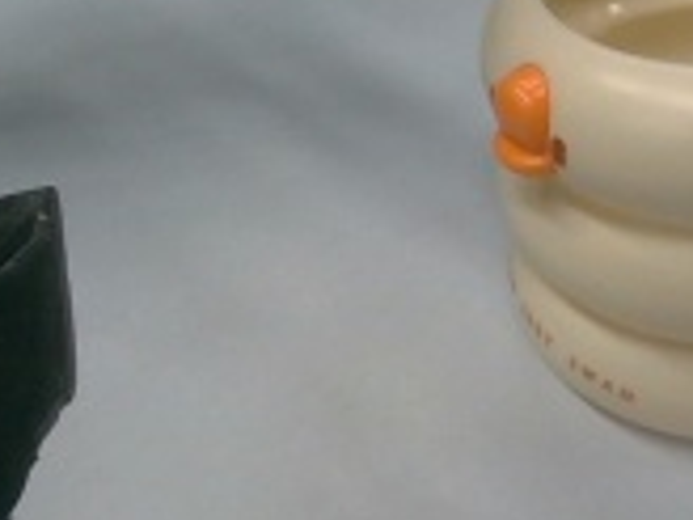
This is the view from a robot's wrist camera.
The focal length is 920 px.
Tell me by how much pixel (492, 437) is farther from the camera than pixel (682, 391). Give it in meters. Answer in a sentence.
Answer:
Behind pixel (682, 391), at a greater camera distance, sits pixel (492, 437), by 0.033 m.
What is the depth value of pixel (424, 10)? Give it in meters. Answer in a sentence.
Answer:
In this image, the depth of pixel (424, 10) is roughly 0.389 m.
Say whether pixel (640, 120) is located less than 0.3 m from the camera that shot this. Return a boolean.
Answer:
true
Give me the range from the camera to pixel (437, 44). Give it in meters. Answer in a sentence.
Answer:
Pixel (437, 44) has a depth from the camera of 0.366 m.
